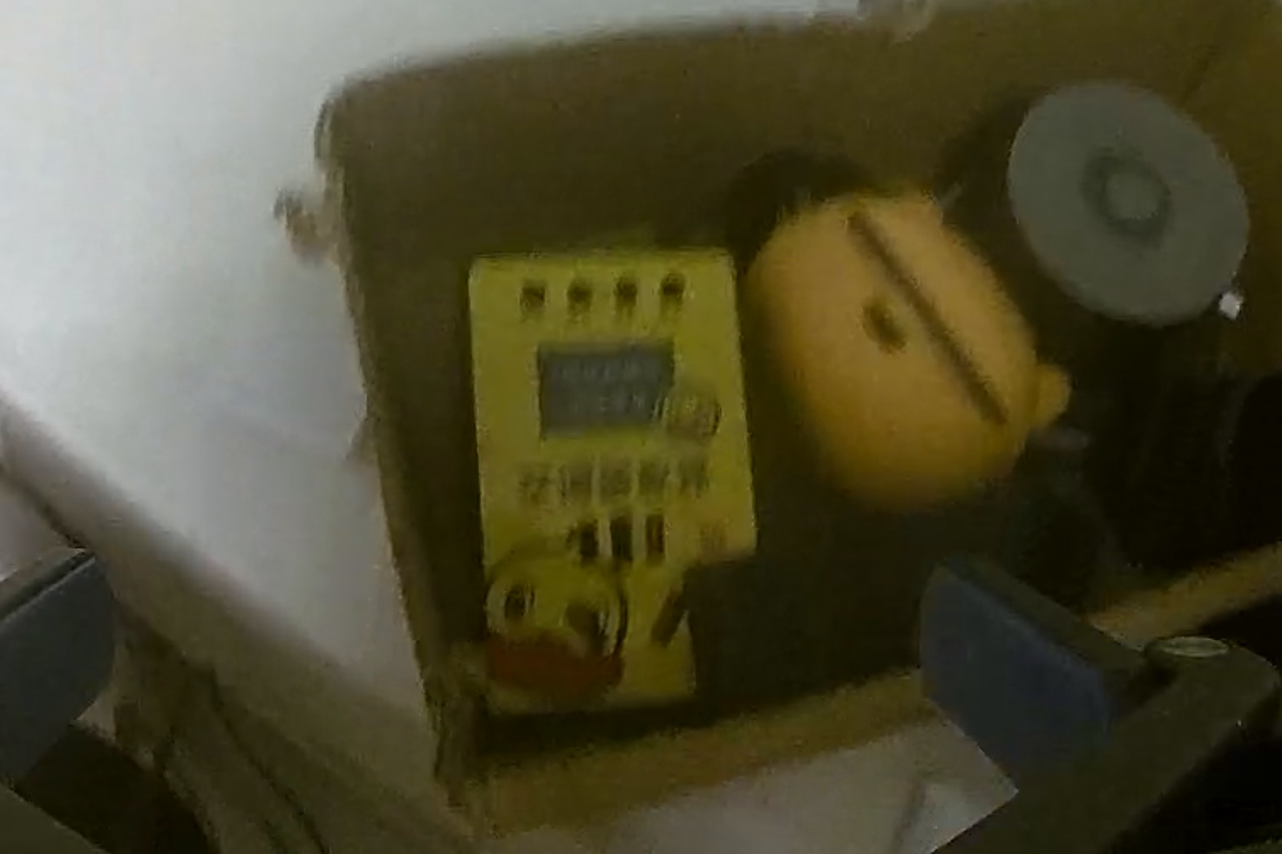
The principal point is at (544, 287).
Q1. quick one: x, y, z of the yellow flat pack from the camera in millimetres? axes x right, y down, z forward.
A1. 17, 23, 235

Q2. If the camera's axes are x right, y down, z forward, what are the coordinates of the yellow rounded toy relative to the camera, in millimetres?
A2. 76, 12, 242

Q3. Give the position of the grey disc lid in the camera frame (x right, y down, z forward), in millimetres.
A3. 130, -17, 249

